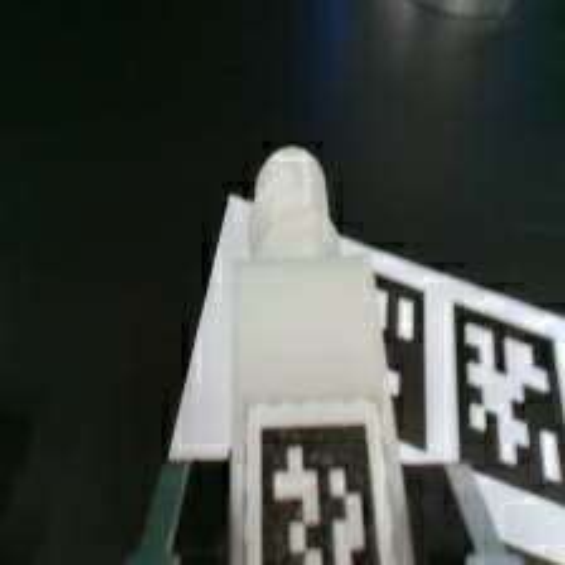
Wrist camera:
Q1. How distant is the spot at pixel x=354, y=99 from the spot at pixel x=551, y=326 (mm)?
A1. ~124 mm

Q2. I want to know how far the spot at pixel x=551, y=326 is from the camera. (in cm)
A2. ~19.4 cm

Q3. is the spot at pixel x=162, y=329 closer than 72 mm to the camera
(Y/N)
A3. N

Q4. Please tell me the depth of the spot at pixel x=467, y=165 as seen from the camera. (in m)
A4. ~0.231 m

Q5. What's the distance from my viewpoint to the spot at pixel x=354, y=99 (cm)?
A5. ~24.2 cm

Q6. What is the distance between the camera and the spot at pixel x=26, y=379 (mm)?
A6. ~161 mm

